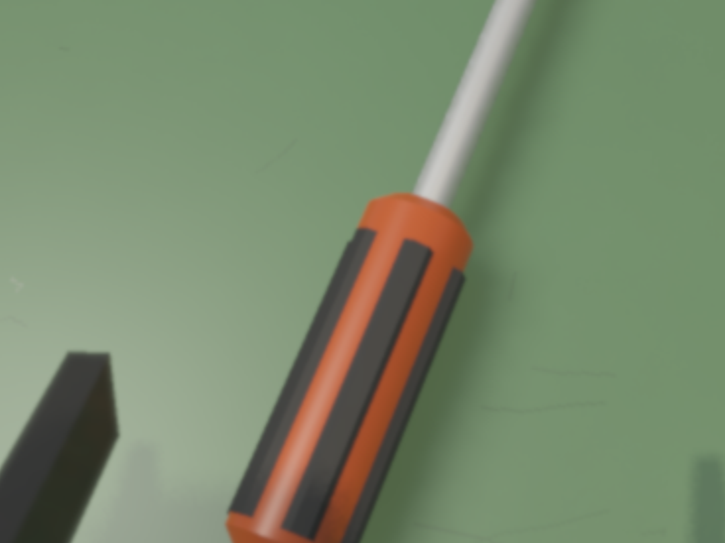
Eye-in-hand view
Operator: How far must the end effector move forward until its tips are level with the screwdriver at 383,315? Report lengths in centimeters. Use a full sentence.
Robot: The along-axis distance from the fingertips to the screwdriver at 383,315 works out to 6.9 cm.
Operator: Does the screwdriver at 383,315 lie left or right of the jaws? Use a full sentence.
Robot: With respect to the fingers, the screwdriver at 383,315 is located on the left.
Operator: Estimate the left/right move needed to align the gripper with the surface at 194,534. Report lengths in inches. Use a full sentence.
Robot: The arm's lateral step to align the jaws with the surface at 194,534 is 2.2 in to the left.
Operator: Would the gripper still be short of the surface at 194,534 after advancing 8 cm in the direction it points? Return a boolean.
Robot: False
